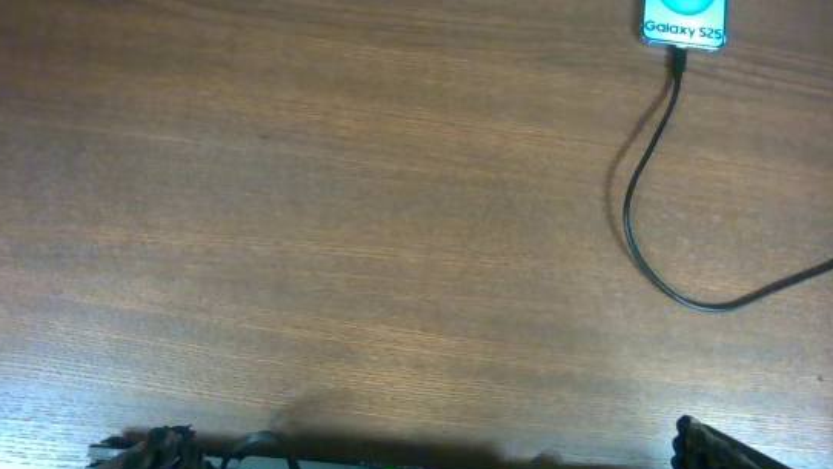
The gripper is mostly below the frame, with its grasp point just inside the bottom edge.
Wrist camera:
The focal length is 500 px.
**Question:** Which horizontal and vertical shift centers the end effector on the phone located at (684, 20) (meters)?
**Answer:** right: 0.195 metres, up: 0.082 metres

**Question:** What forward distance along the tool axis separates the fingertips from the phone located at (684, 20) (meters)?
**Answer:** 0.382 metres

